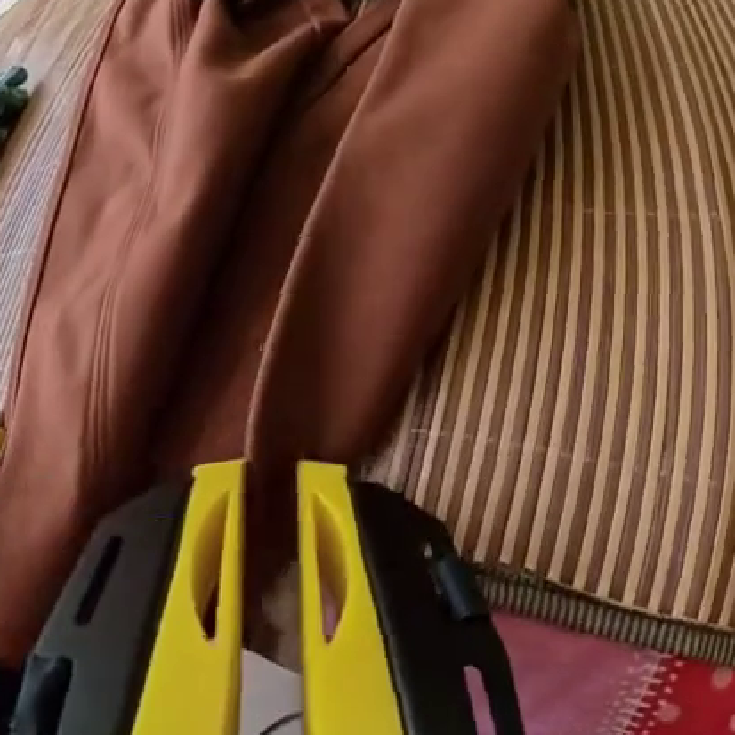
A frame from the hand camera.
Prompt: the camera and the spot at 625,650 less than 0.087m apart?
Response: No

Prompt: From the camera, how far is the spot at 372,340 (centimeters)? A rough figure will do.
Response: The depth is 16cm.

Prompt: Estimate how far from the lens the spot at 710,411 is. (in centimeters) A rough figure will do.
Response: Roughly 13cm.

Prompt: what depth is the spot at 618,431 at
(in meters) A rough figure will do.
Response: Its depth is about 0.14m.

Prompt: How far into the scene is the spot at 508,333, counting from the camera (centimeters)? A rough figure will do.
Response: Roughly 16cm.

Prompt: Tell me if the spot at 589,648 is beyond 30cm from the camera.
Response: No

